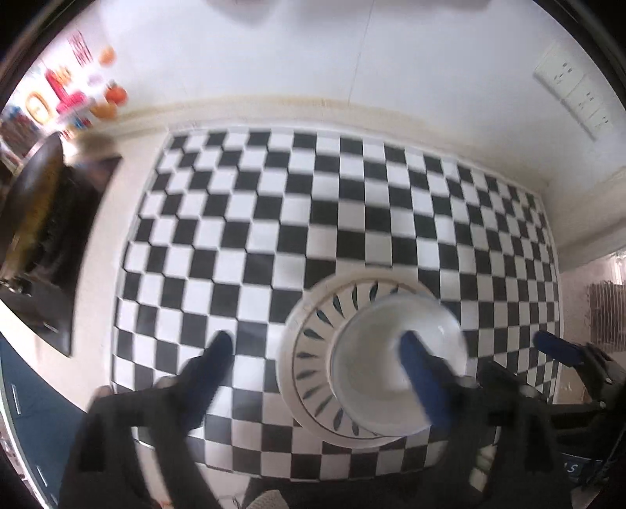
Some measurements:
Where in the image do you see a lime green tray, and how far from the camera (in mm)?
not found

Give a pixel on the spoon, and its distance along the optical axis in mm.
no spoon in view

how far is point column 402, row 280 from point column 341, row 357 in real life
Report lengths in mm.
124 mm

I'm wondering how far point column 495, row 216 is from the plate at column 309, row 345. Report lengths in mm.
377 mm

Estimate the distance from the camera to the bowl. Report lengths in mm.
158 mm

What's the depth of point column 250, row 77 in this frame? Report lengths in mm.
252 mm

